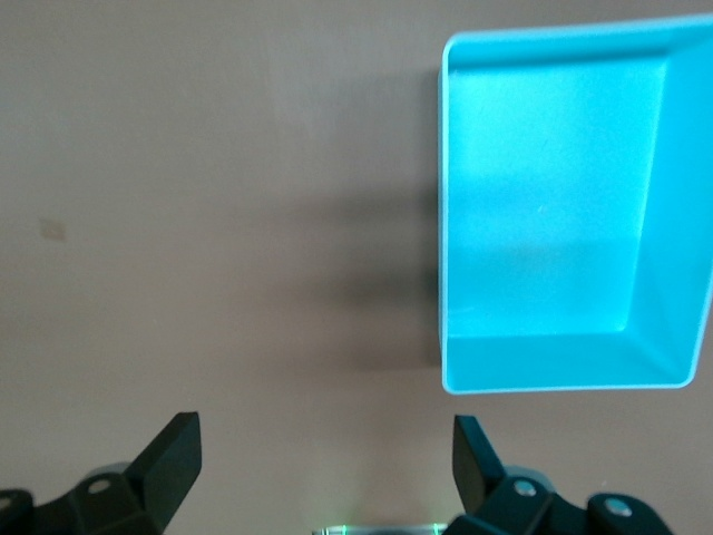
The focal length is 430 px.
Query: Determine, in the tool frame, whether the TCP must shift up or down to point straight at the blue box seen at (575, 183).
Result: Up.
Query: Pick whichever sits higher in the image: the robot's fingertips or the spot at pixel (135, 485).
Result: The robot's fingertips.
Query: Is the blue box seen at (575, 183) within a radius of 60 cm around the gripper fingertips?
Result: Yep.
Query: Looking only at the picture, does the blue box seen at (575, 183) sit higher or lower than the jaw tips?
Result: Higher.
